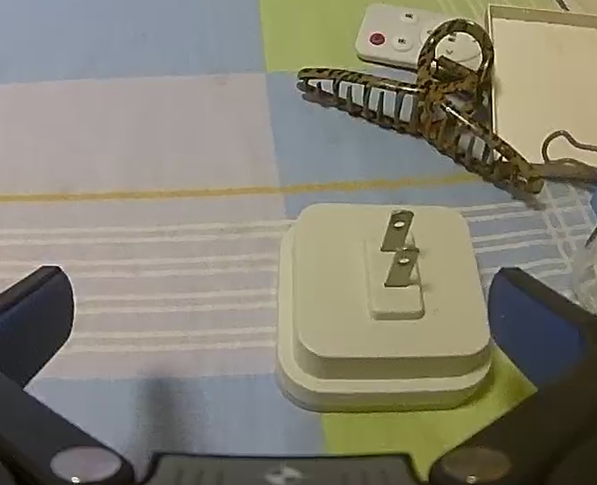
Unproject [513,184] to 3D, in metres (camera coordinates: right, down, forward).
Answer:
(0.084, -0.021, 0.253)

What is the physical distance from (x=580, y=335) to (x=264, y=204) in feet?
0.51

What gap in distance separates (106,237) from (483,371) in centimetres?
13.4

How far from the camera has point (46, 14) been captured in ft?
1.02

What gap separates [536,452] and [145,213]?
19.2 centimetres

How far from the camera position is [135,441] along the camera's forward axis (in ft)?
0.61

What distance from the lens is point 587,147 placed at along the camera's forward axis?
237 mm

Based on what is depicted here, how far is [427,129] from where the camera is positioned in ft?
0.86

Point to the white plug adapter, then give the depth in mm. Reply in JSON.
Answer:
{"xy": [383, 320], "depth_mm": 185}

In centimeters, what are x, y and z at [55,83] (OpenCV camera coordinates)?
(-10.9, -6.8, 27.9)

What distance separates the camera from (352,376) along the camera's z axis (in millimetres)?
186

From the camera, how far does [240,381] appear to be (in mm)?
201

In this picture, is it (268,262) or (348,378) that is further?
(268,262)

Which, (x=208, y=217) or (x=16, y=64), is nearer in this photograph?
(x=208, y=217)

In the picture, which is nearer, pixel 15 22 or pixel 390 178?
pixel 390 178

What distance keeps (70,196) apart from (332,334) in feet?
0.39

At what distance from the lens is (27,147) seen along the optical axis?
0.25m

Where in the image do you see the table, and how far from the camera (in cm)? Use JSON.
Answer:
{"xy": [87, 10], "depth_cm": 31.4}

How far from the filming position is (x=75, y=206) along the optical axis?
23.8 centimetres
